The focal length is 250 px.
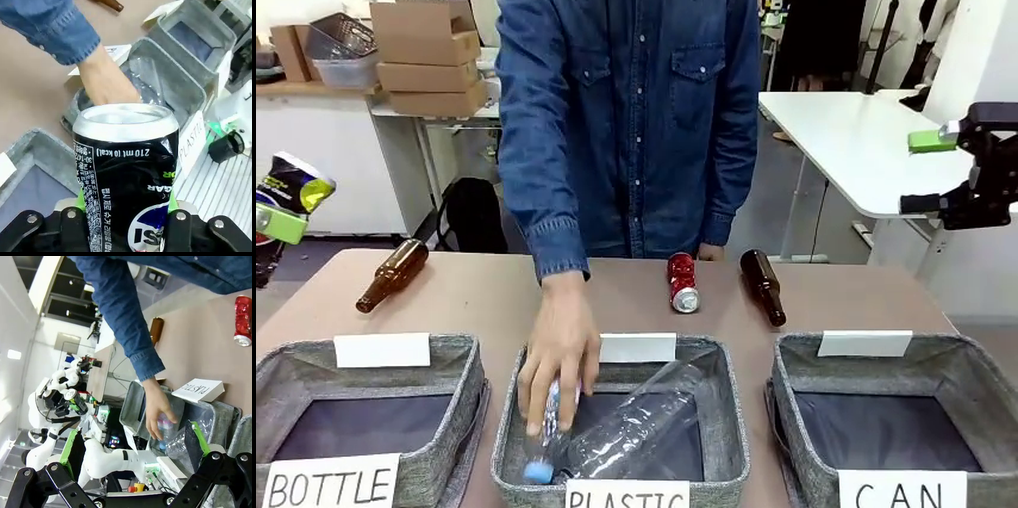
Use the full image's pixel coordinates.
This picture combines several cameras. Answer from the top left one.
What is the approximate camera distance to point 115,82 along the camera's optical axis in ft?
1.24

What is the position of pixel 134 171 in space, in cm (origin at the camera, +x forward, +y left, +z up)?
(10.0, -0.4, -1.8)

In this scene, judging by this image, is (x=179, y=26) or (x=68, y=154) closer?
(x=68, y=154)

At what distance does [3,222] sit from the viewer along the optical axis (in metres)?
0.38

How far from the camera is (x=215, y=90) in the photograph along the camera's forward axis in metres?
0.66

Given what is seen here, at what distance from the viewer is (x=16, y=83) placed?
1.572 ft

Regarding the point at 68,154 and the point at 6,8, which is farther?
the point at 68,154

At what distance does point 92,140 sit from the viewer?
9.9 centimetres

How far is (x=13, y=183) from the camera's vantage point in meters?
0.41

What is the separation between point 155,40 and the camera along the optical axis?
24.44 inches

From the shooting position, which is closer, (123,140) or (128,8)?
(123,140)

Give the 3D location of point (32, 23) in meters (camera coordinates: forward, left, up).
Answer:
(0.295, 0.121, 0.137)

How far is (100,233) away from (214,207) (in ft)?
2.44

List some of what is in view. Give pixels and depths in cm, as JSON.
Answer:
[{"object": "dented black can", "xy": [125, 177], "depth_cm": 10.1}]

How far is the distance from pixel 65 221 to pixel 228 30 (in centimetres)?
86.4

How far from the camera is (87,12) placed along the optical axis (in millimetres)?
673

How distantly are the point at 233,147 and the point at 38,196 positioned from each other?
659 millimetres

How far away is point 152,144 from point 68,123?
41.7cm
